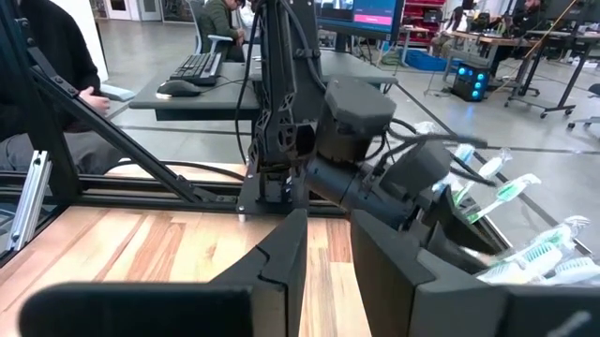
<question>Looking at the image, how far left or right of the fingertips is the toothbrush at [513, 188]?
Options: right: 24.4 cm | left: 24.4 cm</question>
<answer>right: 24.4 cm</answer>
<question>How much further along its pointing direction must the tool tip go to reach the level of the toothbrush at [513, 188]?
Options: 23.6 cm | 37.3 cm | 14.9 cm | 9.4 cm</question>
<answer>23.6 cm</answer>
